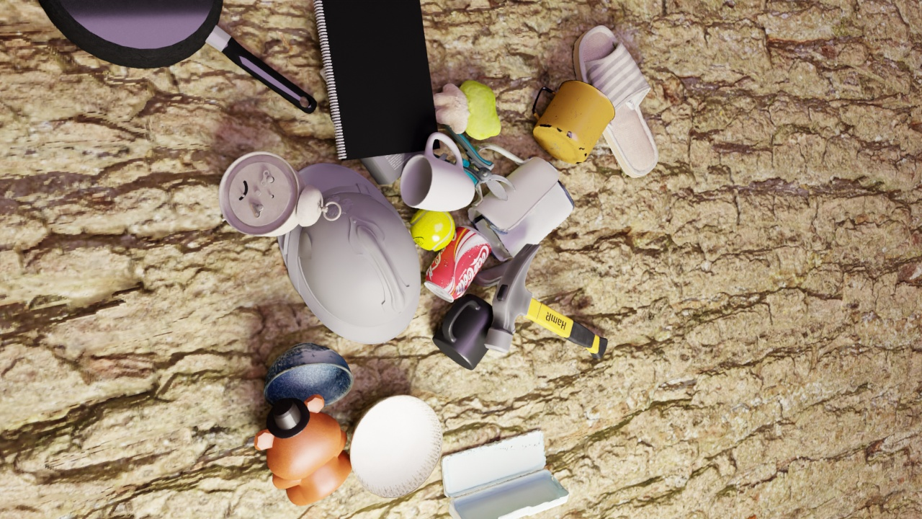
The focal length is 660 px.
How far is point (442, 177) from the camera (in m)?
0.88
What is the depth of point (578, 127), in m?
1.01
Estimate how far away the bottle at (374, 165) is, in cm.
91.1
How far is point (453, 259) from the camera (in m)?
0.95
